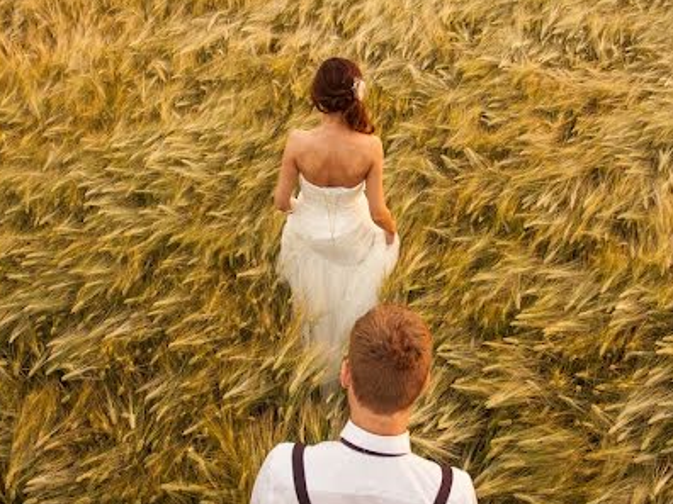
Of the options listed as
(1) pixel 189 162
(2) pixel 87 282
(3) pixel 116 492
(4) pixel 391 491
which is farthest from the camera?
(1) pixel 189 162

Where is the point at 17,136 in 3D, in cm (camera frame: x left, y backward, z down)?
(191, -423, -71)

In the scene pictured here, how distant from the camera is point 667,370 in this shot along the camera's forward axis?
3.01 m

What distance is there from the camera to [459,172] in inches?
160

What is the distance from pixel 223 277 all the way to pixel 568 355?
1651 millimetres

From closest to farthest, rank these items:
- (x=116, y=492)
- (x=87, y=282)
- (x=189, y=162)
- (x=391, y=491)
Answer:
1. (x=391, y=491)
2. (x=116, y=492)
3. (x=87, y=282)
4. (x=189, y=162)

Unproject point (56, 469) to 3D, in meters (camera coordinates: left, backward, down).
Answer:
(1.06, -2.82, 0.81)

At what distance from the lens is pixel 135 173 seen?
12.8 ft

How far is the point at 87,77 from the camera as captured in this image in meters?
4.55

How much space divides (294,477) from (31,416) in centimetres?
150

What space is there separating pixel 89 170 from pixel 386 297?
1.83m

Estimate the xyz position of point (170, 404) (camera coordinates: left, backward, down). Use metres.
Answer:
(0.67, -2.99, 0.61)

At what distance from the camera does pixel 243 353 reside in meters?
3.17

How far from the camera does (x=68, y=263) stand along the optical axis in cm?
353

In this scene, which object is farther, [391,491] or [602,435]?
[602,435]

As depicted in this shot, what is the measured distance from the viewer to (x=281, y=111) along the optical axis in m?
4.42

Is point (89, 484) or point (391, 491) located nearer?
point (391, 491)

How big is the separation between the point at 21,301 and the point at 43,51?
2.23 meters

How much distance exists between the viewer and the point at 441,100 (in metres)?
4.46

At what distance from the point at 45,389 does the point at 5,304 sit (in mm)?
557

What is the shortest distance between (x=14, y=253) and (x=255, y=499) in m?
2.17

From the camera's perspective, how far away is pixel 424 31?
5040 mm

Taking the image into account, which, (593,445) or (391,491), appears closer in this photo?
(391,491)
